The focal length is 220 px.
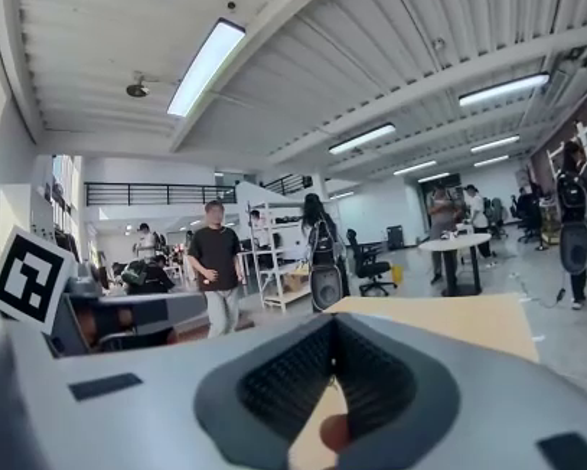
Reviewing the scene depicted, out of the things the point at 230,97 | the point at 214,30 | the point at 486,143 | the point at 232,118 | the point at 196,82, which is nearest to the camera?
the point at 214,30

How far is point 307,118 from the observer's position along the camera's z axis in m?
2.949

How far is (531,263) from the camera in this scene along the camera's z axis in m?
2.260

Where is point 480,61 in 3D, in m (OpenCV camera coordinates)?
(2.061, -1.941, 1.391)

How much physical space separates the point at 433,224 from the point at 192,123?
3.647 metres

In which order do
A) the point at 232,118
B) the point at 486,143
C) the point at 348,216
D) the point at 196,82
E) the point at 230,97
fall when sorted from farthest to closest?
the point at 348,216, the point at 486,143, the point at 232,118, the point at 230,97, the point at 196,82

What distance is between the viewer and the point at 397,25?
122.7cm

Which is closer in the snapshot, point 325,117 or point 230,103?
point 230,103

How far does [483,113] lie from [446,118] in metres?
0.786

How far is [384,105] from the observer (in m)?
2.401

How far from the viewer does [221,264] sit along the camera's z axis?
234.6 cm

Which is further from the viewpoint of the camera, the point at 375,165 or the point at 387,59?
the point at 375,165

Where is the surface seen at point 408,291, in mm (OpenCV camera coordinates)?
(1761, 943, 3081)

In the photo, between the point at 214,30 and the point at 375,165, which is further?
the point at 375,165

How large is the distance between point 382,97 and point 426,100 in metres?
0.790

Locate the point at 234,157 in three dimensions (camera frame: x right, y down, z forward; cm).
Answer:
(-109.8, -135.7, 376.9)

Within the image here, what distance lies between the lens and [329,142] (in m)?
3.858

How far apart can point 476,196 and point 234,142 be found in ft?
15.775

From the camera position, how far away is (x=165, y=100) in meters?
2.041

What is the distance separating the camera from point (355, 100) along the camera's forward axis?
2497 mm

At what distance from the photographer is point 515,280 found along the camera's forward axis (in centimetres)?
205.3

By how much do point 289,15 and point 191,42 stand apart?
34.54 inches

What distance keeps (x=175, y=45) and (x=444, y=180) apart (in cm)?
594.7
